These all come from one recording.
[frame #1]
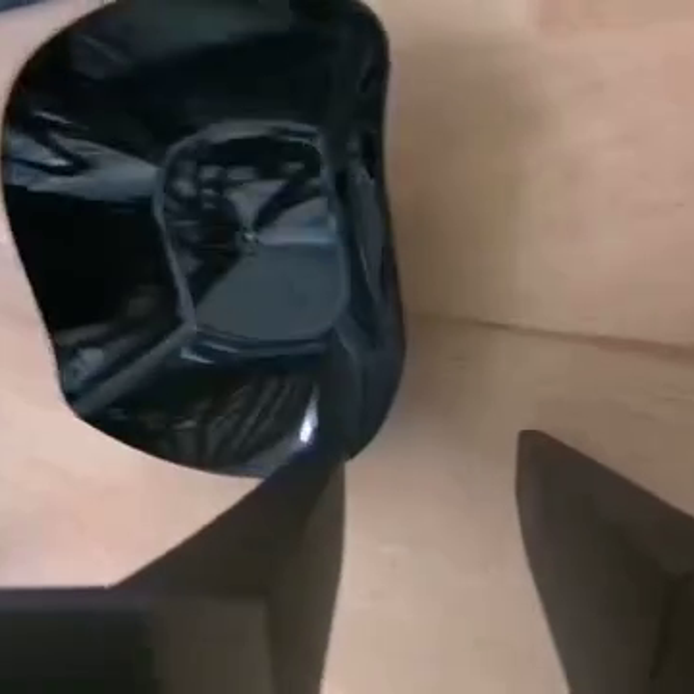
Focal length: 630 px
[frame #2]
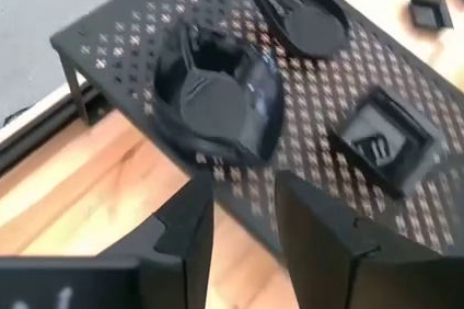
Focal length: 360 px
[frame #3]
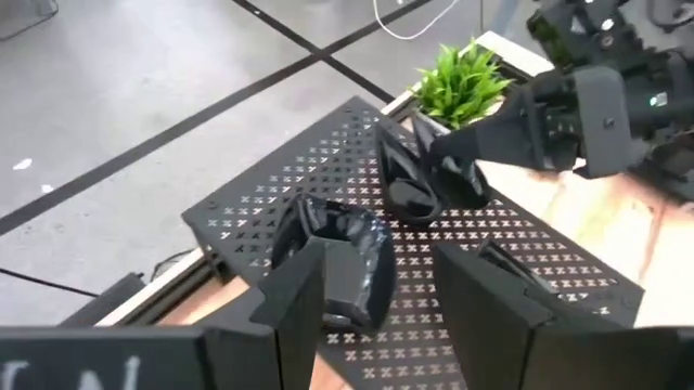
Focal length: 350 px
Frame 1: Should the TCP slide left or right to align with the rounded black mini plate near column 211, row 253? left
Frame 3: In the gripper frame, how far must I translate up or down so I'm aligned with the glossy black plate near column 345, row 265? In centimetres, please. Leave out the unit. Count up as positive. -7.8
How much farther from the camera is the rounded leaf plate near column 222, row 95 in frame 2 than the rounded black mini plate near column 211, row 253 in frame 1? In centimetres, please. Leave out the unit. 13.8
